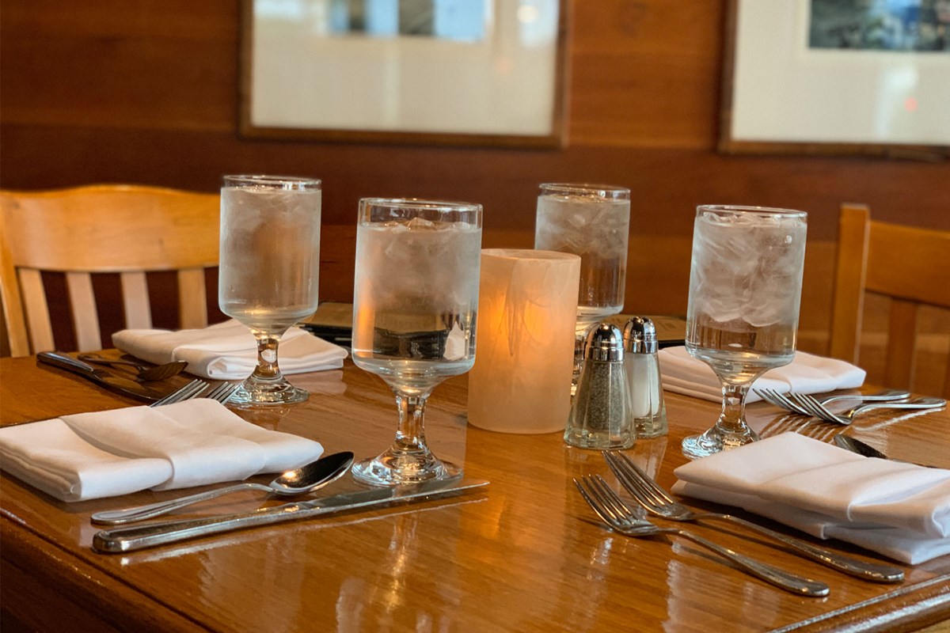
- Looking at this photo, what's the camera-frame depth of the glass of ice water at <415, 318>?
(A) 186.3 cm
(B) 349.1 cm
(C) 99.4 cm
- (C)
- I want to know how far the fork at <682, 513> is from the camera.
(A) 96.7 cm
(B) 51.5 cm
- (A)
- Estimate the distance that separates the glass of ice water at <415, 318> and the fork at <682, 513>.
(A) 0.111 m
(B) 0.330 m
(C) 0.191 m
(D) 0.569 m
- (C)
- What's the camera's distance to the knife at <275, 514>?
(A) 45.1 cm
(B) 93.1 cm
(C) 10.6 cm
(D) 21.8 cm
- (B)
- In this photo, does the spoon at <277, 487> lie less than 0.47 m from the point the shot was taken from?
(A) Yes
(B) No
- (B)
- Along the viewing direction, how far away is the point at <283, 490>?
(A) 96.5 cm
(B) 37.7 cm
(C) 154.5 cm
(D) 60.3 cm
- (A)
